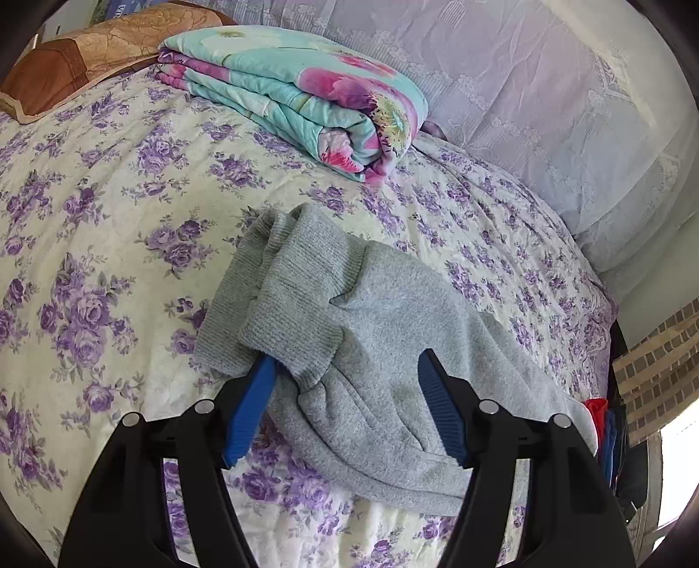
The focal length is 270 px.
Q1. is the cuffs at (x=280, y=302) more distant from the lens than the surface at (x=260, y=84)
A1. No

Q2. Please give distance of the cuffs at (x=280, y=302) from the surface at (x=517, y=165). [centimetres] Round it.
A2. 73 cm

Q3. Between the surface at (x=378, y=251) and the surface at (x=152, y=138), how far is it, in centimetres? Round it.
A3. 24 cm

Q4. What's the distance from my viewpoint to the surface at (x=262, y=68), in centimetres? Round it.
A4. 25 cm

